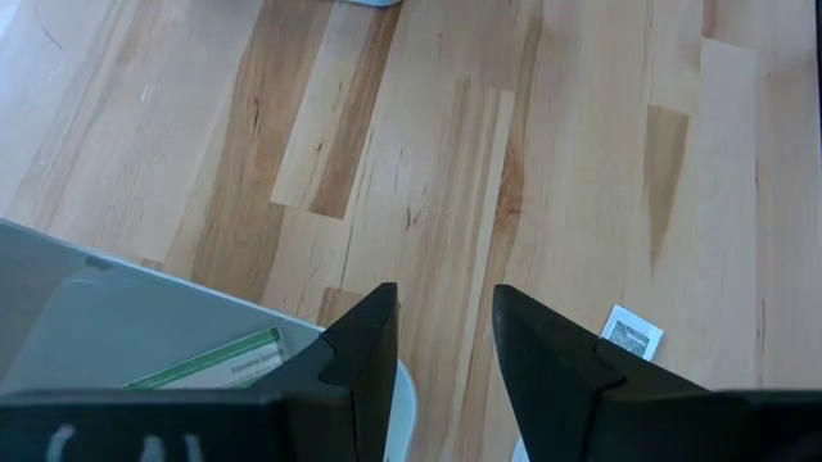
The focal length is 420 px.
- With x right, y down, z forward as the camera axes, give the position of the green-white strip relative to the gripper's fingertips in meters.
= (-0.117, 0.047, 0.102)
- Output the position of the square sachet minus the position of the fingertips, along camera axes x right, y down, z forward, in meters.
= (0.118, 0.042, 0.135)
